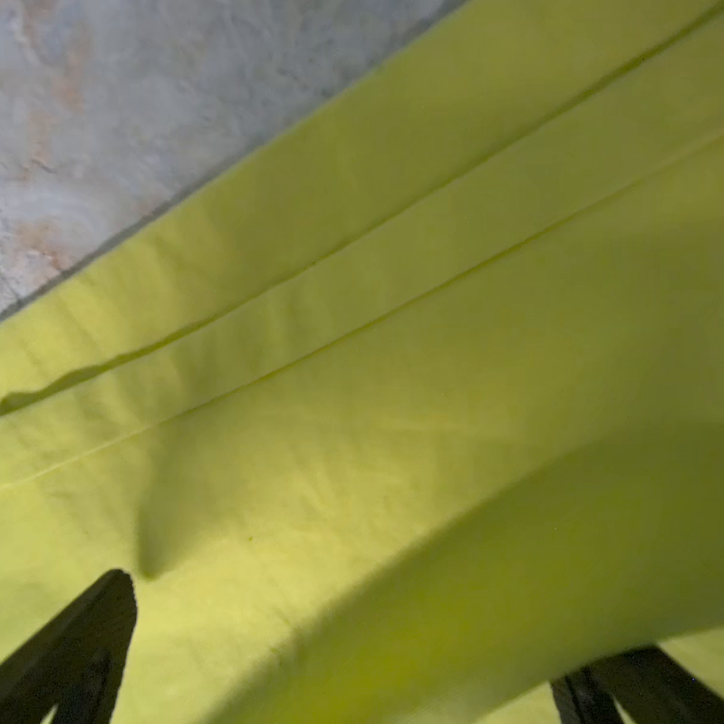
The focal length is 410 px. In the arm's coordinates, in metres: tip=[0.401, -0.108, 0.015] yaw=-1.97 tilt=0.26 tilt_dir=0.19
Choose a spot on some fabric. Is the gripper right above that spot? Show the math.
Fabric: at (455, 411)
Spot straight below the gripper: (331, 557)
Error right in the image ≈ 0.028 m
Error up in the image ≈ 0.039 m
Image right, in the arm's axes = (cos(yaw), sin(yaw)) = (cos(-1.97), sin(-1.97)) = (-0.389, -0.921)
Image up, in the arm's axes = (-sin(yaw), cos(yaw)) = (0.921, -0.389)
Move = error right · image right + error up · image up = 0.028 · (-0.389, -0.921) + 0.039 · (0.921, -0.389) = (0.025, -0.041) m
New position = tip + move = (0.401, -0.108) + (0.025, -0.041) = (0.426, -0.149) m
Distance to move = √(0.025² + (-0.041)²) = 0.048 m
Lined up (within 0.02 m)? 0.048 ≥ 0.02, so no
